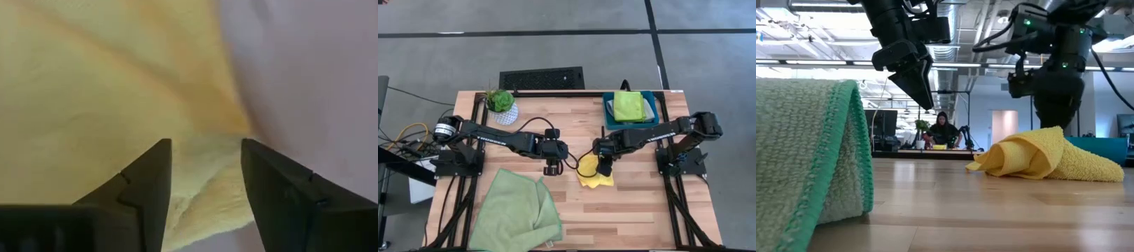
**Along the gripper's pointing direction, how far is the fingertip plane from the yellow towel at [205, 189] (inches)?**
Roughly 0.5 inches.

